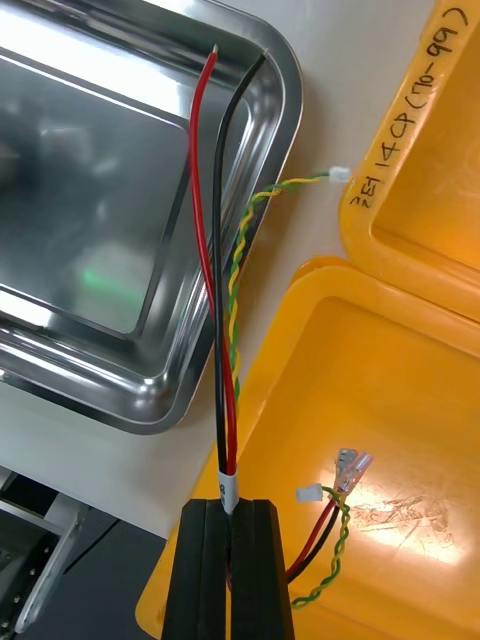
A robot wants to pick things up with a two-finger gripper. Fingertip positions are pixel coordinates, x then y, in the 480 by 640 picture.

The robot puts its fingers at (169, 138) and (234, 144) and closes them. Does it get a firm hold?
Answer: Yes

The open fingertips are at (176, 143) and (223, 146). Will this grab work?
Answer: Yes

